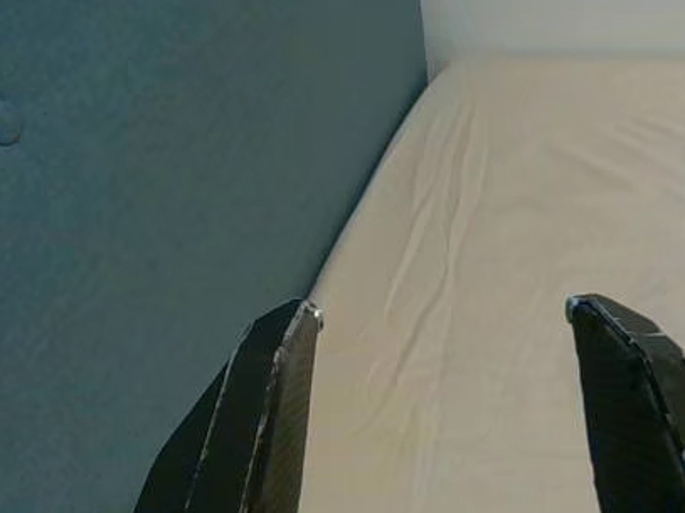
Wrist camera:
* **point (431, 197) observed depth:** 76.3 cm
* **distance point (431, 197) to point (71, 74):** 46.3 cm
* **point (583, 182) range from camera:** 73.0 cm
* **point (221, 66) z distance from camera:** 48.7 cm
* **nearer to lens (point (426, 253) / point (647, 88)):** point (426, 253)
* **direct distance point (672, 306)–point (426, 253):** 24.0 cm
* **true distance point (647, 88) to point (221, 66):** 56.7 cm
